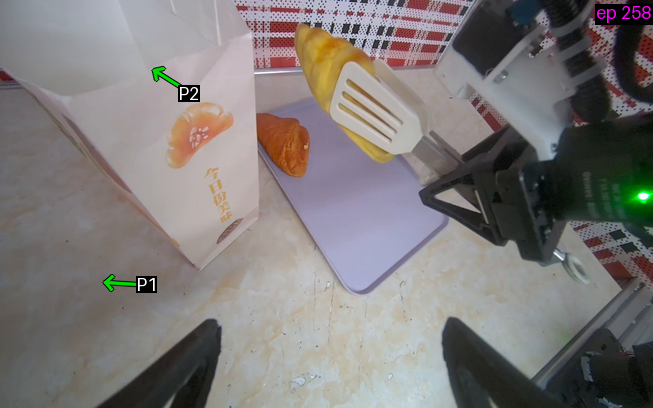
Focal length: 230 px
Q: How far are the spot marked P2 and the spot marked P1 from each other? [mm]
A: About 304 mm.
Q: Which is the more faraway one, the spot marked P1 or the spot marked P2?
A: The spot marked P1.
